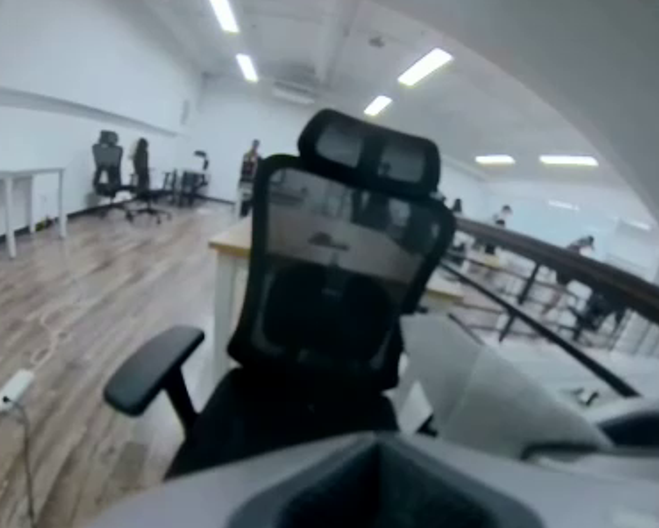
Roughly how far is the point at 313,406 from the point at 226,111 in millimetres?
6570

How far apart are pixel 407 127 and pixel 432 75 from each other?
1831mm

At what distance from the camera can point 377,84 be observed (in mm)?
4574

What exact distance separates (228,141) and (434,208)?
618.3 cm

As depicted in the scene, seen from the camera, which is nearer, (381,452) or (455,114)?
(381,452)

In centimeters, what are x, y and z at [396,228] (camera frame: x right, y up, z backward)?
(16.8, 9.2, -65.9)

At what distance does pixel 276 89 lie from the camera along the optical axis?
5.41 meters

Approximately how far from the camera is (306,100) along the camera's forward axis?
5471 millimetres

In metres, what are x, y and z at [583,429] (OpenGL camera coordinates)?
(0.114, -0.073, -0.073)

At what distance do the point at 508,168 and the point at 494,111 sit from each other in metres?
1.98

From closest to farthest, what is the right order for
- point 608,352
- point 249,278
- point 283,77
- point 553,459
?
point 553,459 < point 249,278 < point 608,352 < point 283,77

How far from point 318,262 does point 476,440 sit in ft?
1.88

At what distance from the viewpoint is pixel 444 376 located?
0.12 m

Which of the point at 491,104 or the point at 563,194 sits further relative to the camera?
the point at 563,194

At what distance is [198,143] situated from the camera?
18.460 feet

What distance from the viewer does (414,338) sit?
14.4 cm

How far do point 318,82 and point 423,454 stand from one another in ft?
21.11

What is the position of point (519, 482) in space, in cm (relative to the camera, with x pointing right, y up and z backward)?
(5.1, -6.0, -4.7)

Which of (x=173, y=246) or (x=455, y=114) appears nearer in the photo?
(x=173, y=246)

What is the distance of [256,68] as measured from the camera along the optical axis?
4784mm

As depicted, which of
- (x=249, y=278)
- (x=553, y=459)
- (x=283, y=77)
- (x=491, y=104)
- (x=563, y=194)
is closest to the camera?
(x=553, y=459)

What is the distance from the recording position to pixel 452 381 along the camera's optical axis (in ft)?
0.39

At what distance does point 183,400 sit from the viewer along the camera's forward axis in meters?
0.48
